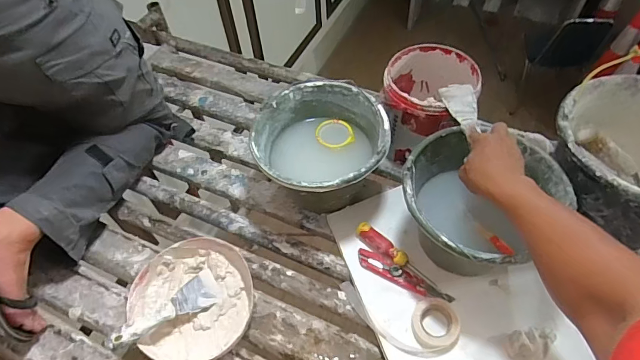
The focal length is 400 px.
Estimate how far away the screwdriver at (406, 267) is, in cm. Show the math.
Edges: (363, 222), (450, 302)
Actual size across the line of sight ≈ 21.4 cm
Size in pixels = sqrt((450 - 363)^2 + (302 - 222)^2) = 118 px
Depth = focal length * actual size / size in pixels = 400 * 21.4 / 118 = 72.5 cm
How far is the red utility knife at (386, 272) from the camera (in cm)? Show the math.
Edges: (358, 257), (428, 294)
Actual size across the line of sight ≈ 14.3 cm
Size in pixels = sqrt((428 - 358)^2 + (294 - 257)^2) = 79 px
Depth = focal length * actual size / size in pixels = 400 * 14.3 / 79 = 72.4 cm
